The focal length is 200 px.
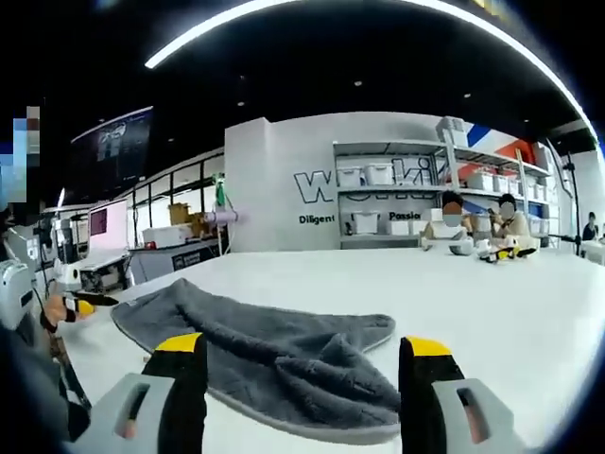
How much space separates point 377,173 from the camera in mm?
1937

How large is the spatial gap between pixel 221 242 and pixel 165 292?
2401 millimetres

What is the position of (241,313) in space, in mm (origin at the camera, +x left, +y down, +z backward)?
(131, 145, -389)

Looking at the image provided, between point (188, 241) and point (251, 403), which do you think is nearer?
point (251, 403)

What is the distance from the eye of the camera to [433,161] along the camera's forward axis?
2.277 meters

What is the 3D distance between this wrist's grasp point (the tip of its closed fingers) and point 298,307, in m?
0.320

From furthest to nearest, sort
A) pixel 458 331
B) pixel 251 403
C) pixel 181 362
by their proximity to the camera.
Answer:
pixel 458 331
pixel 251 403
pixel 181 362

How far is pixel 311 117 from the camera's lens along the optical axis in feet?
8.590

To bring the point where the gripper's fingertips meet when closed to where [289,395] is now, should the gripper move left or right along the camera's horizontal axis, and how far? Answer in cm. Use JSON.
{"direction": "left", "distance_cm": 2.7}

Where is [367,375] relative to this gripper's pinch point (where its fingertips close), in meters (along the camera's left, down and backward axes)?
(-0.055, 0.081, -0.041)

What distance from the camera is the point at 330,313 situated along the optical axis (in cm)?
39.6

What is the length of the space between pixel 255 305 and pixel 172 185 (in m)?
4.715

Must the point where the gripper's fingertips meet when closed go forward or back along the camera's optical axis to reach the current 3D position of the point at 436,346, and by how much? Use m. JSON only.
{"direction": "back", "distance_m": 0.050}

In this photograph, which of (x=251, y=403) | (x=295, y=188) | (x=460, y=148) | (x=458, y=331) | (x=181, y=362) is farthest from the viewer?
(x=295, y=188)

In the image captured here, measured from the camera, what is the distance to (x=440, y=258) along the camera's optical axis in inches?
29.22

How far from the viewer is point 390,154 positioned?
2.414 m

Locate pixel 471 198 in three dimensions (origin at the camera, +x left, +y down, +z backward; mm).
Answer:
(-2439, -677, -2093)

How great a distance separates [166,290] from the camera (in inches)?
19.18

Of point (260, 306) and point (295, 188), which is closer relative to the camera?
point (260, 306)

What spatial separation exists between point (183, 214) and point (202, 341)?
3103mm

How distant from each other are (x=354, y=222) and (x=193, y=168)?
352.7cm

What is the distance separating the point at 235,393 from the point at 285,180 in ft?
9.468

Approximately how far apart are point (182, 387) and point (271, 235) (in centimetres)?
281.1

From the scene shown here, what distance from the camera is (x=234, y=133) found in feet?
8.713

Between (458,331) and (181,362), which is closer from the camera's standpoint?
(181,362)

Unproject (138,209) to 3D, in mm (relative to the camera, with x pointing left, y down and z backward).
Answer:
(4722, -1005, -4205)

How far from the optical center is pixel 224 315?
373 millimetres
